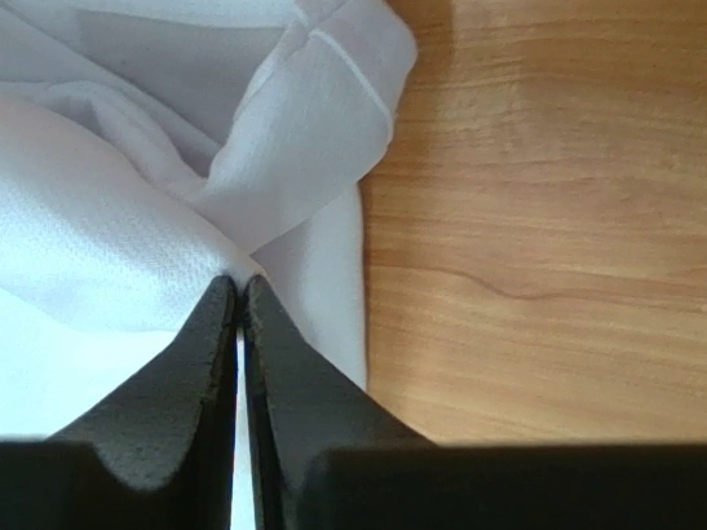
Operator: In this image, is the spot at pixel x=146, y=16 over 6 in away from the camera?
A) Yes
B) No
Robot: A
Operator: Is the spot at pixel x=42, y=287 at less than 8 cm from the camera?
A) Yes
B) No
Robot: B
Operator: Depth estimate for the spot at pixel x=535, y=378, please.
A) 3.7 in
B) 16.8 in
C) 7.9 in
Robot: C
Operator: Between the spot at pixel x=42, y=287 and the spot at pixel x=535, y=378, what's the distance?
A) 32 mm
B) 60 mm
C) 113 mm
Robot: C
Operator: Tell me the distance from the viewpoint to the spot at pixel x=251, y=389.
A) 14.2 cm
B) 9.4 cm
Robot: B
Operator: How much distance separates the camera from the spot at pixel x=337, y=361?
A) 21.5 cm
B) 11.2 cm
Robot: A
